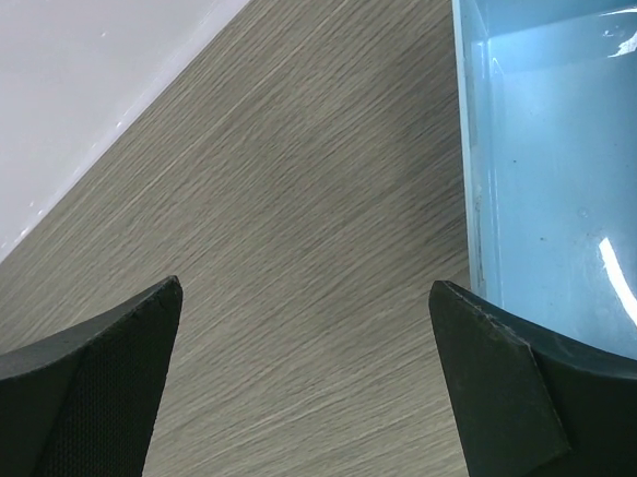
<question>the depth at the spot at pixel x=375, y=368?</question>
<answer>roughly 22.6 cm</answer>
<question>how far away is the spot at pixel x=15, y=243 from the camera in this shot</question>
<answer>roughly 34.3 cm</answer>
<question>depth of the spot at pixel x=510, y=143</question>
<answer>roughly 18.6 cm</answer>
<question>Give me the depth of the spot at pixel x=185, y=201.</question>
<answer>roughly 26.8 cm</answer>
<question>How far into the scene is the spot at pixel x=232, y=6, counting from the camera?</question>
<answer>roughly 24.2 cm</answer>
<question>Please tell me the depth of the spot at pixel x=99, y=336 as seen from the camera.</question>
<answer>roughly 9.2 cm</answer>
<question>Find the depth of the spot at pixel x=356, y=94.</question>
<answer>roughly 21.7 cm</answer>
